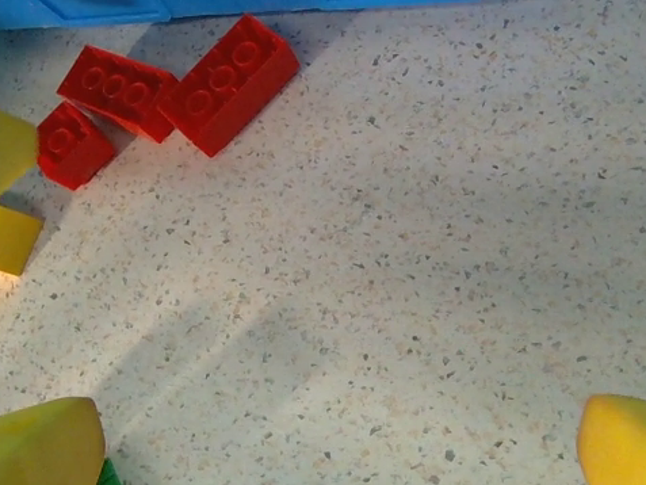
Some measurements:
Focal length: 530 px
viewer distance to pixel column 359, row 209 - 23.2 centimetres.
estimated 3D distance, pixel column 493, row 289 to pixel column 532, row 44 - 11.1 centimetres.
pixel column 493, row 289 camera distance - 20.6 centimetres.
